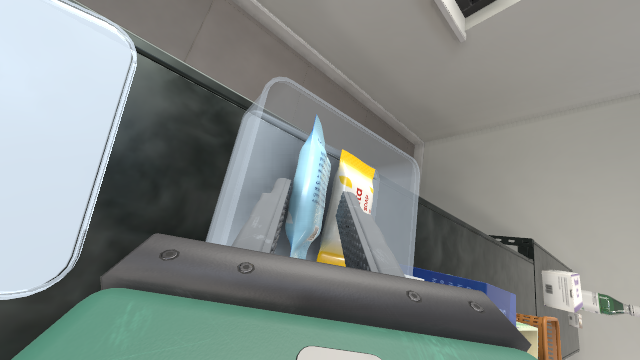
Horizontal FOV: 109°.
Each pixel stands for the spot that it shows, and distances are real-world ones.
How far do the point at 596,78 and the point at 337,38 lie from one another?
58.66 inches

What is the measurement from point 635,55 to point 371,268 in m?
1.976

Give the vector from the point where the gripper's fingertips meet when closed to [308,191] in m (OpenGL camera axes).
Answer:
(-0.004, 0.007, 0.015)

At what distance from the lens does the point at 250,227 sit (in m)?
0.102

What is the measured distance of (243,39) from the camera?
4.347ft

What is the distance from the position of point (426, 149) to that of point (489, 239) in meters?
1.936

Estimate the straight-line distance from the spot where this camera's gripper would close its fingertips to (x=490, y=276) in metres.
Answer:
0.534

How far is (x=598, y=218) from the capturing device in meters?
1.280

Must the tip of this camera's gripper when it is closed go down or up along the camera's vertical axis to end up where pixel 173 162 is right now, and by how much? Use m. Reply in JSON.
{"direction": "up", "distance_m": 0.027}

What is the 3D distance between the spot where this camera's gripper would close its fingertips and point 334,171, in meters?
0.072

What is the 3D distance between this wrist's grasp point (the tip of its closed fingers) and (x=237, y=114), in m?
0.094

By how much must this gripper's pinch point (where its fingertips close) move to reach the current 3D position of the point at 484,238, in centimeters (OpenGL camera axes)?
(37.0, -11.5, -32.3)

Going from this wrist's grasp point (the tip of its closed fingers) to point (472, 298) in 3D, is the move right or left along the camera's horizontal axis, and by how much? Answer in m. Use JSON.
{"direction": "right", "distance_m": 0.054}

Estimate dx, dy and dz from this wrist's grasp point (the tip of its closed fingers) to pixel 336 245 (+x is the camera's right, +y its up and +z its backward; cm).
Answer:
(2.0, -4.6, -2.8)

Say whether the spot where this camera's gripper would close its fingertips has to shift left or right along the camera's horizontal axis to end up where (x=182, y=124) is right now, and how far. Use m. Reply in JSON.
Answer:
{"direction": "left", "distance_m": 0.094}

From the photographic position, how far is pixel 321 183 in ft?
0.606

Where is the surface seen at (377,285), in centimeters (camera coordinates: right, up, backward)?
(1.8, -3.2, -7.0)

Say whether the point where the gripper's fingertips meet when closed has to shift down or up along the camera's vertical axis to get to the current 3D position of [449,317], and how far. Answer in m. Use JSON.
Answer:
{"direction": "down", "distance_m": 0.023}

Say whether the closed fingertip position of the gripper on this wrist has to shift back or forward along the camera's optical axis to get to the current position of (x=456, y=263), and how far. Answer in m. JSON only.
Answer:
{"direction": "forward", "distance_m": 0.224}

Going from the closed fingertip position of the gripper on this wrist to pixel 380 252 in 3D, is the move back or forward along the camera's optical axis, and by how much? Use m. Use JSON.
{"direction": "back", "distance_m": 0.078}
